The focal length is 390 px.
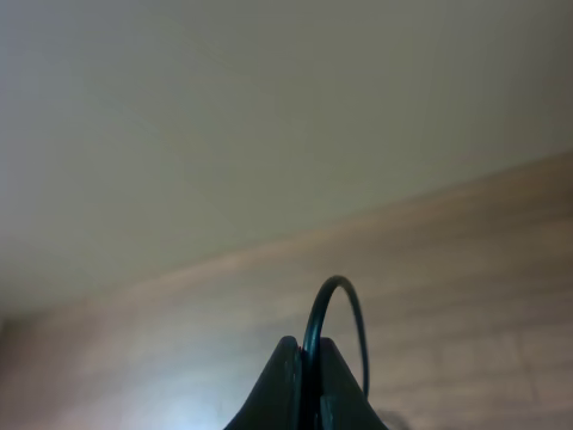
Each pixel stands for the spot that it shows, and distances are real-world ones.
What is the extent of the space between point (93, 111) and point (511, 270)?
0.666m

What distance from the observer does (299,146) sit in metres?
0.633

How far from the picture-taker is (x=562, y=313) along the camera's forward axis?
0.491 m

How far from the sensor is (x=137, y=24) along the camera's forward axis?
1.651ft

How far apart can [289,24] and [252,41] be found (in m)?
0.054

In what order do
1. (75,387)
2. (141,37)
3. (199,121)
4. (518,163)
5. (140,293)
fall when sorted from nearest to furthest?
(141,37)
(199,121)
(518,163)
(75,387)
(140,293)

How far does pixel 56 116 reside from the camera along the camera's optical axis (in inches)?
23.33

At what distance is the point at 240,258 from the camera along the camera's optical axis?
2.662 ft

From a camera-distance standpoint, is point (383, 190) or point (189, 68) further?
point (383, 190)

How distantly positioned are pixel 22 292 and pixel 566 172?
1.149 meters

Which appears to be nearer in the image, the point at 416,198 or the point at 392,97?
the point at 392,97

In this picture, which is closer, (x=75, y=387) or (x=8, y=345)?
(x=75, y=387)

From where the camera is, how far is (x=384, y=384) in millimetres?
530

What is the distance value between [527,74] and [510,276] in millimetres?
296

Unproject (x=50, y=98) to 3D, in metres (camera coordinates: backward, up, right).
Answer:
(-0.572, 0.167, -0.338)

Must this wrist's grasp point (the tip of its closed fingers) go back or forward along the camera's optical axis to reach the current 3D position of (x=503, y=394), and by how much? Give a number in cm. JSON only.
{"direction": "forward", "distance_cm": 36.8}

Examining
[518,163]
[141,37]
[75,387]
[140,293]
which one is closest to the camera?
[141,37]

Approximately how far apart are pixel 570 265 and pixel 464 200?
0.647ft

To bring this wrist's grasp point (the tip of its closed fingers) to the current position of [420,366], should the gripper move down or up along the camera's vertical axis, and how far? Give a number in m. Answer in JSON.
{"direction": "down", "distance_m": 0.175}

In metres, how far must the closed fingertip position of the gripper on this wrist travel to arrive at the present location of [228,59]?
0.508

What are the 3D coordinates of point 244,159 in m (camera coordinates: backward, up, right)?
(-0.652, 0.093, -0.069)

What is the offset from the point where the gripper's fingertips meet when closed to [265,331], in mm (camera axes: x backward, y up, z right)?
(-576, -166, -40)

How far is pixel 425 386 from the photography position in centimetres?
50.6

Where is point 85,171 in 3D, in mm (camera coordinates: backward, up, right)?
(-671, 74, -338)

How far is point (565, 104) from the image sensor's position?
57.1 cm

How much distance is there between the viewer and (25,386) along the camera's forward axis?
828 mm

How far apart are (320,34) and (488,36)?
8.93 inches
